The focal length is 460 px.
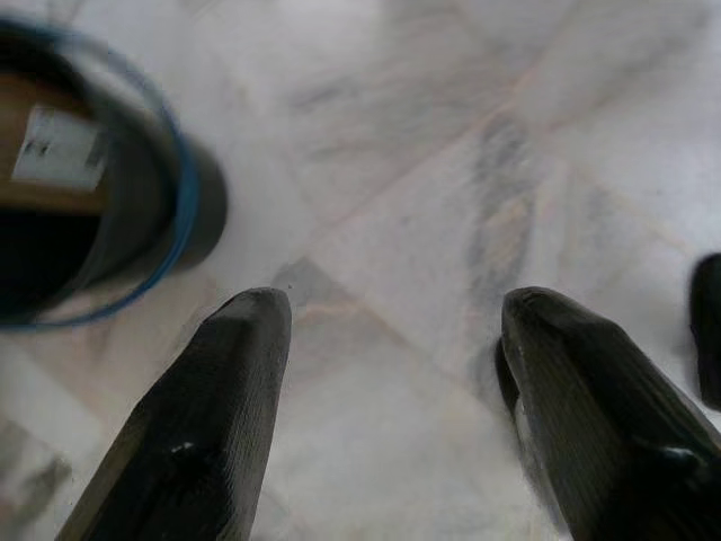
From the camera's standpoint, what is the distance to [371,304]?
2.164ft

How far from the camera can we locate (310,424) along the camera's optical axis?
2.282 ft

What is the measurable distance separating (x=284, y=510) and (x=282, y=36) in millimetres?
718

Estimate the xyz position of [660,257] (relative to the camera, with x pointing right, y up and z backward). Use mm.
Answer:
(379, 20, -584)

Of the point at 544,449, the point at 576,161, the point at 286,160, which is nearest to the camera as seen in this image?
the point at 544,449

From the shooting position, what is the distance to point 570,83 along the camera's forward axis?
1.933 feet

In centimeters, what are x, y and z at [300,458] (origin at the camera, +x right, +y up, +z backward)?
(-10.0, -28.6, -70.5)

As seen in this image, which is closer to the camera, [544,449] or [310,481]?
[544,449]

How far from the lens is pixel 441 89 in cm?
61.9

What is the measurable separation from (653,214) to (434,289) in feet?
0.970

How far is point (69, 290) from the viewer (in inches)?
16.84

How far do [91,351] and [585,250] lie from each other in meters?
0.822

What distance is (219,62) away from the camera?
2.231 feet

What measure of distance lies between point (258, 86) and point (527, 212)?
0.425 m

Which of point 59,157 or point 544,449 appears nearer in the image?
point 544,449

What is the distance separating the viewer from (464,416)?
64.6 cm

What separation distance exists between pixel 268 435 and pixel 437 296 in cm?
57.2

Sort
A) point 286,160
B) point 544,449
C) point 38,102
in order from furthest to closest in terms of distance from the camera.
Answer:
1. point 286,160
2. point 38,102
3. point 544,449

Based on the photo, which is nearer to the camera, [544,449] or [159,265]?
[544,449]

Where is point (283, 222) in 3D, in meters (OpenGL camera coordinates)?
(-0.121, 0.074, -0.676)

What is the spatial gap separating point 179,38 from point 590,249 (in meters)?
0.671

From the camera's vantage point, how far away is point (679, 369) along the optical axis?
588mm

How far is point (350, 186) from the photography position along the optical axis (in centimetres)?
65.3
